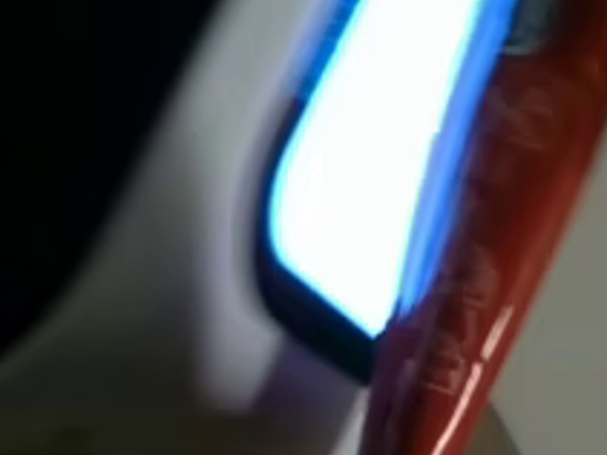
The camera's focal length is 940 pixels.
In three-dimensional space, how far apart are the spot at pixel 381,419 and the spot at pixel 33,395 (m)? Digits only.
0.035
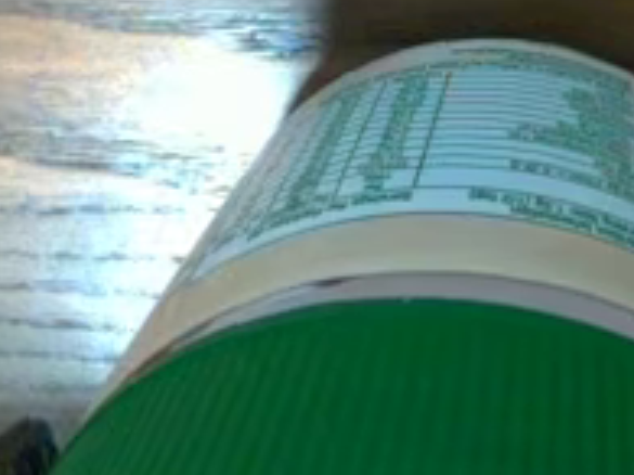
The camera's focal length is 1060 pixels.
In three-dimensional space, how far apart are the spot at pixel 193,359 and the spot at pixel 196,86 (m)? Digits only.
0.068
